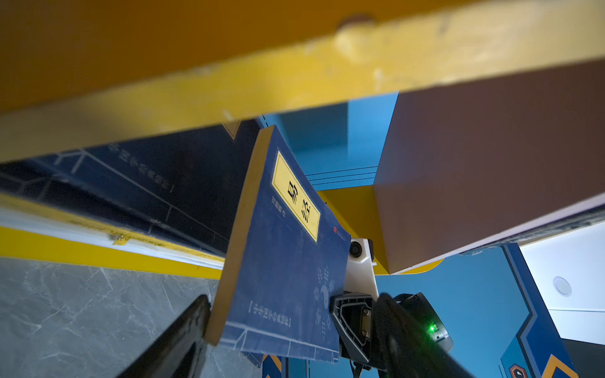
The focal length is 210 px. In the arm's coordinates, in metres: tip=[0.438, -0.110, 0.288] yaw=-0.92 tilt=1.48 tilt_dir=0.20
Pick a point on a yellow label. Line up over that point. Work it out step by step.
Yellow label: at (288, 188)
Spot straight below the gripper: (243, 310)
Gap right in the picture ≈ 0.013 m
Gap up in the picture ≈ 0.072 m
Picture right, in the arm's axes = (cos(yaw), sin(yaw)) = (cos(-0.92), sin(-0.92)) = (0.606, -0.796)
Picture up, in the arm's axes = (-sin(yaw), cos(yaw)) = (0.796, 0.606)
Move = gap right × picture right + gap up × picture up = 0.013 × (0.606, -0.796) + 0.072 × (0.796, 0.606) = (0.065, 0.033) m
Goal = tip + move = (0.438, -0.110) + (0.065, 0.033) = (0.503, -0.077) m
Distance to move = √(0.065² + 0.033²) = 0.073 m
Lined up already (within 0.02 m)? 0.073 ≥ 0.02, so no
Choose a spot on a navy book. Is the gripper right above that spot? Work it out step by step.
Navy book: at (282, 277)
Spot straight below the gripper: (243, 310)
Gap right in the picture ≈ 0.031 m
Gap up in the picture ≈ 0.021 m
Picture right, in the arm's axes = (cos(yaw), sin(yaw)) = (cos(-0.92), sin(-0.92)) = (0.606, -0.796)
Picture up, in the arm's axes = (-sin(yaw), cos(yaw)) = (0.796, 0.606)
Move = gap right × picture right + gap up × picture up = 0.031 × (0.606, -0.796) + 0.021 × (0.796, 0.606) = (0.036, -0.012) m
Goal = tip + move = (0.438, -0.110) + (0.036, -0.012) = (0.474, -0.122) m
Distance to move = √(0.036² + (-0.012)²) = 0.038 m
Lined up (within 0.02 m)? 0.038 ≥ 0.02, so no
